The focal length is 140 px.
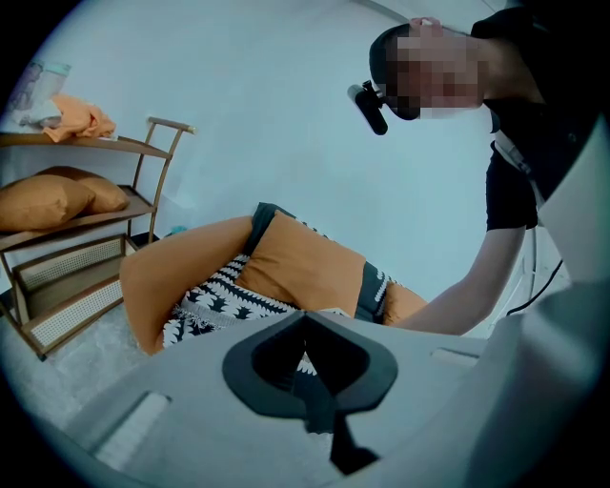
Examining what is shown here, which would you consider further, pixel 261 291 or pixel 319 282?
pixel 319 282

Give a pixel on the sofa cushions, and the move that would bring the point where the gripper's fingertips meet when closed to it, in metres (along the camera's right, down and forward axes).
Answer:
(306, 263), offset (-0.006, 0.033, 0.455)

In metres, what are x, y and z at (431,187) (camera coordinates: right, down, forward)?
(0.831, -0.363, 0.739)

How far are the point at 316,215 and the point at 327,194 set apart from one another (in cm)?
13.0

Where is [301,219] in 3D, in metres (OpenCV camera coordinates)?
(-0.024, -0.126, 0.801)

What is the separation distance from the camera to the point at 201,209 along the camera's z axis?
76.7 centimetres

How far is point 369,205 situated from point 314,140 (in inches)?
18.79

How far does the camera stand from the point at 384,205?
0.779 meters

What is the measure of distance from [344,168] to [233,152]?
635 millimetres

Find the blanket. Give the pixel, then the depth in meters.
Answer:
[220, 295], 0.391 meters

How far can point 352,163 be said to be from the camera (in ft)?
2.353

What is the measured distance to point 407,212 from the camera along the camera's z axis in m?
0.786

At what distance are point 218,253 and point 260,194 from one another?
0.450m

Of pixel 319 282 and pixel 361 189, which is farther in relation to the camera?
pixel 361 189

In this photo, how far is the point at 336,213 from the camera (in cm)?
79.2

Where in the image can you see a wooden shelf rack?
[86, 238]

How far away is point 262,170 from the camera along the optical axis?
2.369ft

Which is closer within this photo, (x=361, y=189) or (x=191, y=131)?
(x=191, y=131)

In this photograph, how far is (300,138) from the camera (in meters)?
0.678

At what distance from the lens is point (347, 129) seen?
0.661 metres
